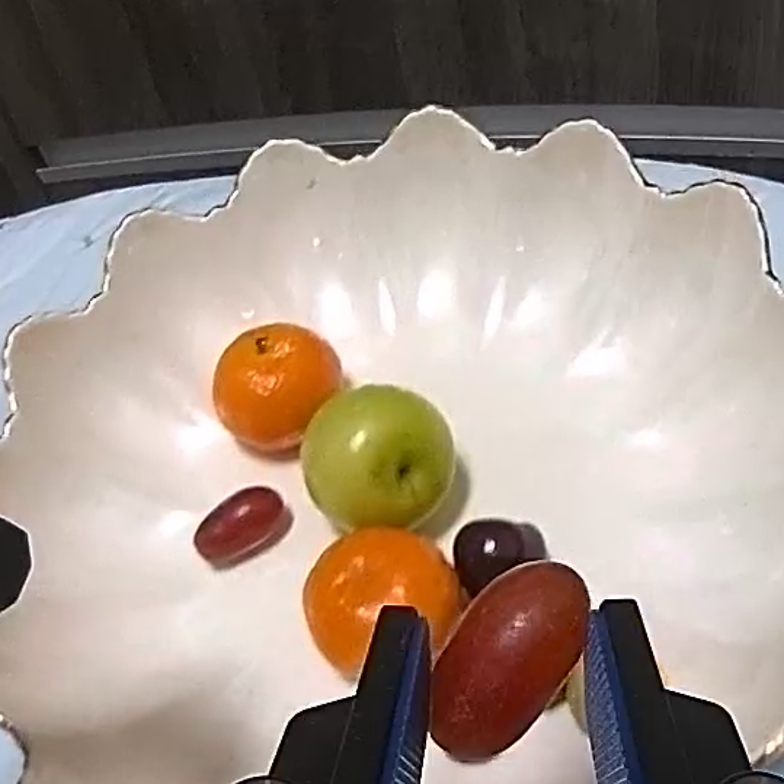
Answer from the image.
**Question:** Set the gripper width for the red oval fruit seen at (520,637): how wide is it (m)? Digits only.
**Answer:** 0.017

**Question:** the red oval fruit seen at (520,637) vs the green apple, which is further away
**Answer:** green apple

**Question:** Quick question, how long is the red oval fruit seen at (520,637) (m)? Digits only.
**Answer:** 0.031

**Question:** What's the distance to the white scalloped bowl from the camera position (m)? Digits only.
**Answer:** 0.321

